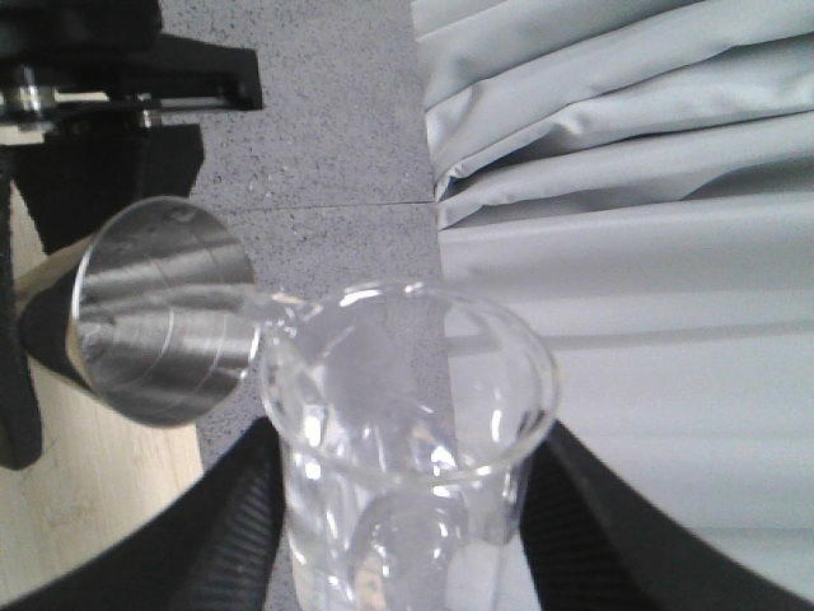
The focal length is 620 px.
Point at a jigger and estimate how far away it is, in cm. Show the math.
Pixel: (129, 312)
Endpoints: (64, 375), (247, 258)
Size in pixels = sqrt((247 - 64)^2 + (375 - 258)^2) = 217 px
Physical size ≈ 4.2 cm
Depth = focal length * physical size / size in pixels = 620 * 4.2 / 217 = 12.0 cm
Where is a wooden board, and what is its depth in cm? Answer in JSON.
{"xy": [108, 471], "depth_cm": 25.8}
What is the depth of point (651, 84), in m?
0.463
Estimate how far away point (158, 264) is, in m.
0.129
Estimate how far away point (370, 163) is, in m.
0.485
